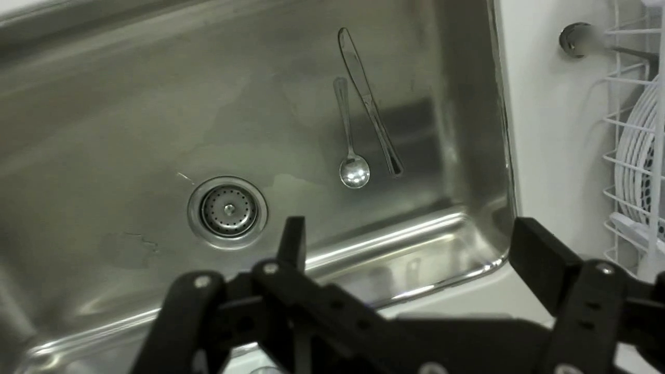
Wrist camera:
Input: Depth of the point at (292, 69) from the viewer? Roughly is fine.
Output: Its depth is about 19 inches.
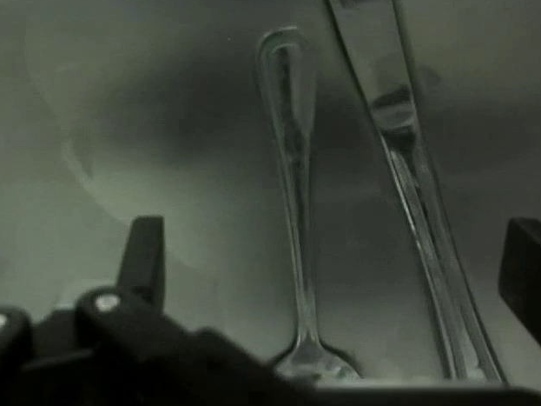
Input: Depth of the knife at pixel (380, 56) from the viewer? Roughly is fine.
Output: Its depth is about 8 inches.
